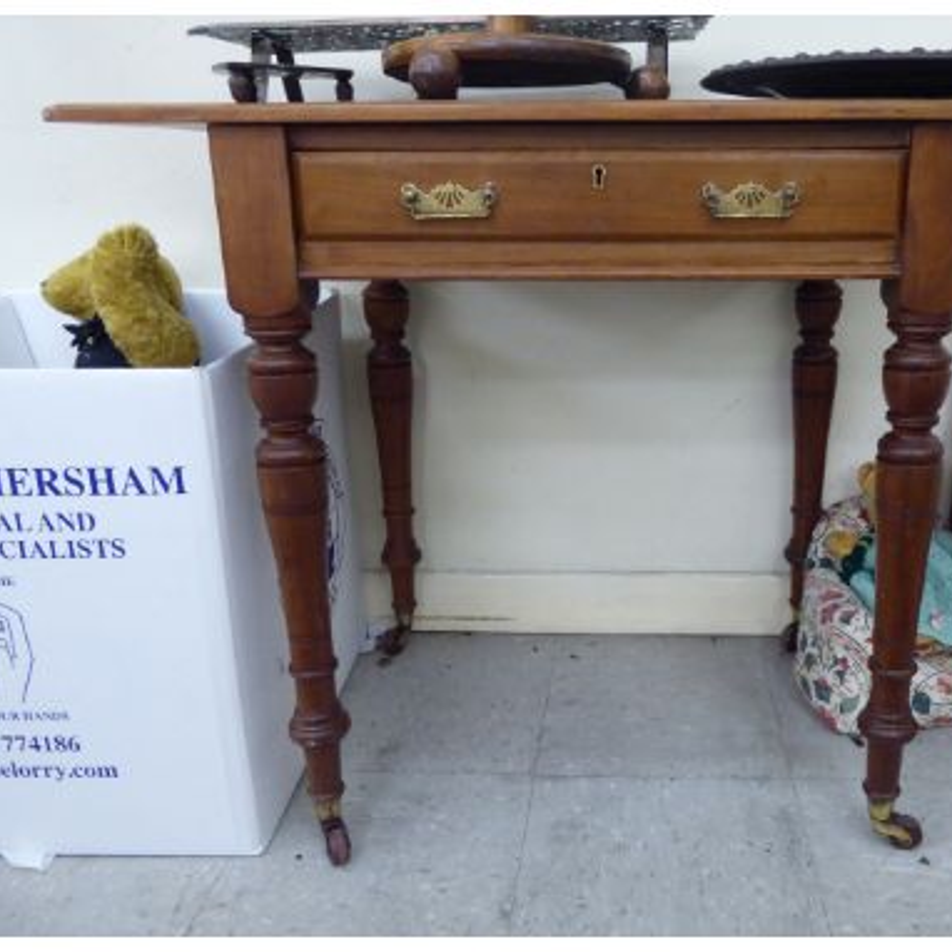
**Work out how far the overhanging table top is from the camera's viewpoint.**
1.26 metres

**What would a ruler say the turned table leg at pixel x=287, y=434 is, lengthwise?**
0.69 metres

**Measure the straight-line distance from the turned table leg at pixel x=287, y=434 to the metal tray at pixel x=900, y=76.**
0.66 metres

